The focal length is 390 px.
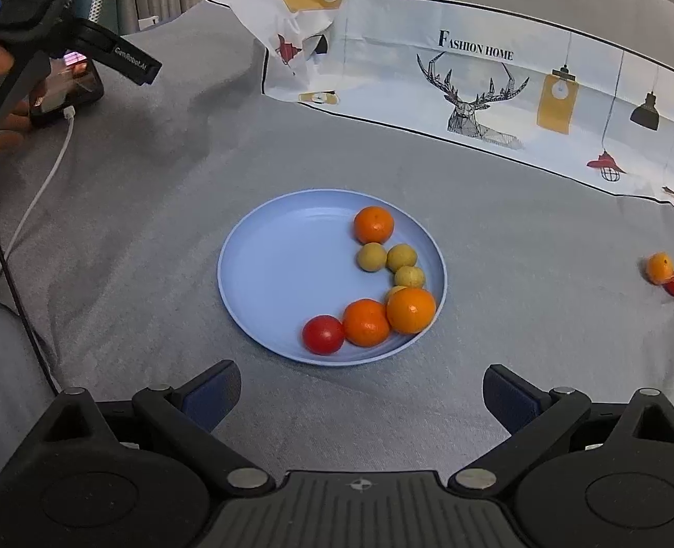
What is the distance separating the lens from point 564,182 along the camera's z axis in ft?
1.520

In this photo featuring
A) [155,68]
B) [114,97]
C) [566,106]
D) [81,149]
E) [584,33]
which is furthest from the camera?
[566,106]

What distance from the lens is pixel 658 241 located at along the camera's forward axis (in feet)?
1.267

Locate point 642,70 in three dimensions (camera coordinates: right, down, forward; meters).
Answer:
(0.485, -0.334, 0.414)

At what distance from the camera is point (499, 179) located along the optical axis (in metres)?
0.458

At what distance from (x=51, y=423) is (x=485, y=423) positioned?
26.9 cm

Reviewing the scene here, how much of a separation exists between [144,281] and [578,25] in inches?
27.19

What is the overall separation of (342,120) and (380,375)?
0.390 m

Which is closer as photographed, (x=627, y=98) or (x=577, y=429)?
(x=577, y=429)

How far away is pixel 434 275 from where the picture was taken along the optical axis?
32.8 cm

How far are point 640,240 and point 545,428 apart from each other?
0.479m

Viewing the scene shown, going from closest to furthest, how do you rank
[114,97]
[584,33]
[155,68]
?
[155,68] < [114,97] < [584,33]

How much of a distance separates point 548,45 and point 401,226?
1.414ft

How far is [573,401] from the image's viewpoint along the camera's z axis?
78 millimetres

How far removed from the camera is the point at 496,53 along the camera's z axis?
51.5cm

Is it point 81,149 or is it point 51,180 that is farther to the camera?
point 81,149

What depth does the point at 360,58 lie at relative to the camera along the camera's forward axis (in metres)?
0.602

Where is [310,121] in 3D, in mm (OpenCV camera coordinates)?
(-41, -220, 530)

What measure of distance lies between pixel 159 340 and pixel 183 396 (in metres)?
0.230

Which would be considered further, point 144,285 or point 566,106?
point 566,106

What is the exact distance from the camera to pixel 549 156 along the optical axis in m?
0.501

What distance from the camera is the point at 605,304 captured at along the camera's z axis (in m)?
0.329

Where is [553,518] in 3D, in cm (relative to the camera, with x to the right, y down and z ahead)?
(3.1, 3.6, 4.2)
